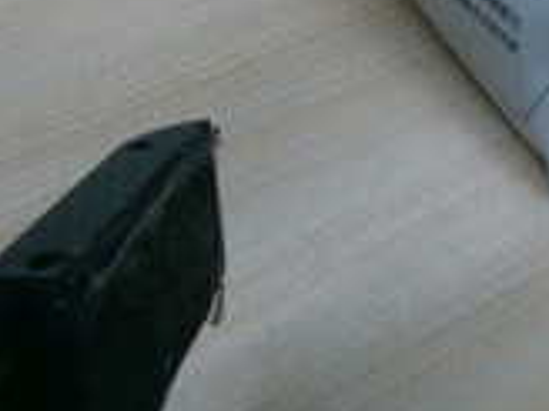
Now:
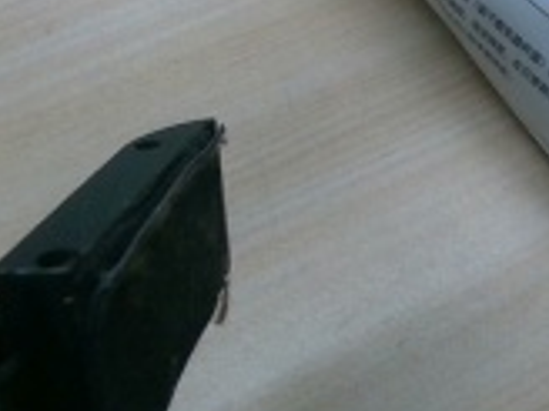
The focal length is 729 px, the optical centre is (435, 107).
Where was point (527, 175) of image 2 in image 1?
[453, 98]
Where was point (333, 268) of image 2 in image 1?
[250, 185]
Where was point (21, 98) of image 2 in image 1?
out of view
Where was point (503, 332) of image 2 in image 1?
[422, 248]
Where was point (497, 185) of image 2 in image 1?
[422, 107]
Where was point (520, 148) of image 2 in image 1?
[447, 72]
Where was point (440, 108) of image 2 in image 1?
[367, 31]
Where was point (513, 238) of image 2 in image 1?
[436, 158]
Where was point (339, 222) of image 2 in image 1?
[259, 139]
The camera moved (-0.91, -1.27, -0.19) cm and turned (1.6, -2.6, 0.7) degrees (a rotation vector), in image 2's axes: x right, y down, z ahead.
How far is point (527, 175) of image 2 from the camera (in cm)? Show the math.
In image 1: (453, 98)
Lens distortion: small
Corrected for the turn = (453, 98) rotated by (-1.6, 2.6, -0.7) degrees = (486, 118)
Shift in y = 118 - 175 = -57 px
Pixels from centre = 118 - 107 = 11 px
Depth = (focal length * move down - pixels from centre * move ahead) / shift = (729 * (-1.27) - 11 * (-0.19)) / (-57) = (-925.83 - (-2.09)) / (-57) = -923.74 / (-57) = 16.2 cm
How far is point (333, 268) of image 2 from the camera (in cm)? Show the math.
In image 1: (250, 185)
Lens distortion: small
Corrected for the turn = (250, 185) rotated by (-1.6, 2.6, -0.7) degrees = (285, 207)
Shift in y = 207 - 268 = -61 px
Pixels from centre = 207 - 107 = 100 px
Depth = (focal length * move down - pixels from centre * move ahead) / shift = (729 * (-1.27) - 100 * (-0.19)) / (-61) = (-925.83 - (-19)) / (-61) = -906.83 / (-61) = 14.9 cm
